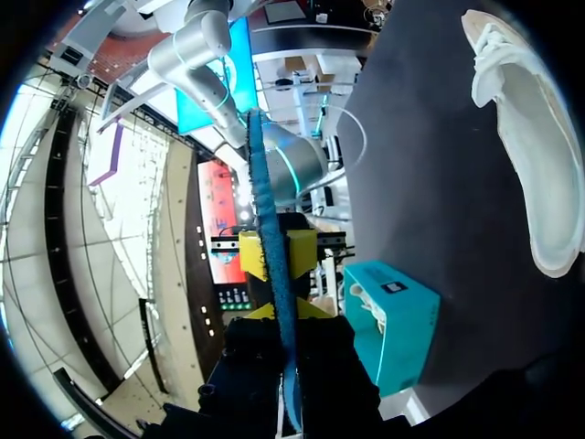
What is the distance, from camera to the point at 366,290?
16.80 inches

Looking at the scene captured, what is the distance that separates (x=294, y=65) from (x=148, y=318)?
6.810 meters

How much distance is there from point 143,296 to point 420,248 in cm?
621.0

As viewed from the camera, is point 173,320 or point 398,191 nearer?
point 398,191

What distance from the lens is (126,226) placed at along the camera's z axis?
376.2cm

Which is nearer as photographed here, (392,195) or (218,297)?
(392,195)

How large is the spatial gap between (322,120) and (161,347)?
7.769 meters

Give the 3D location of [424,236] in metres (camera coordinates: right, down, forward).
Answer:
(0.301, 0.027, 0.359)

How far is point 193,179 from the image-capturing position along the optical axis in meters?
6.034

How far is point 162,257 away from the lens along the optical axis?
481.3cm

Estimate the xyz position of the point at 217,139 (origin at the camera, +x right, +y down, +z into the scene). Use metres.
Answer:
(-1.941, -2.241, 4.513)

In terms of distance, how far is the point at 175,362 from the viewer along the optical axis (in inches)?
162.46

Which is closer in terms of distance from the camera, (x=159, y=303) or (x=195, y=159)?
(x=159, y=303)

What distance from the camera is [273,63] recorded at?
2.331m

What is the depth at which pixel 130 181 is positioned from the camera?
3.713 meters

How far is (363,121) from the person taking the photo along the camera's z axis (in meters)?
0.574

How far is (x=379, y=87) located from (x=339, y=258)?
182.0 cm
